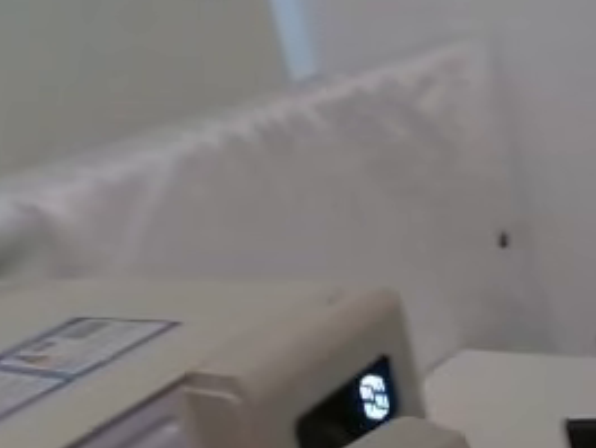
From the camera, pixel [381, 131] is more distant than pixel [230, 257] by 12.5 centimeters.
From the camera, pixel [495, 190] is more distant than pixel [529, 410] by 16.6 centimeters.
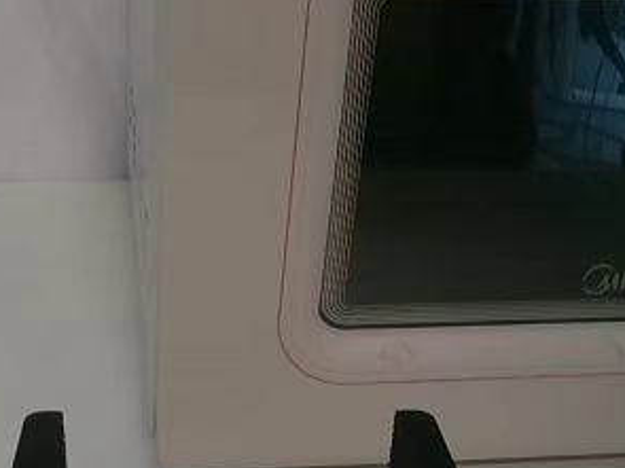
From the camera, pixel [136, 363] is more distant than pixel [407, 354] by 7.2 centimeters.
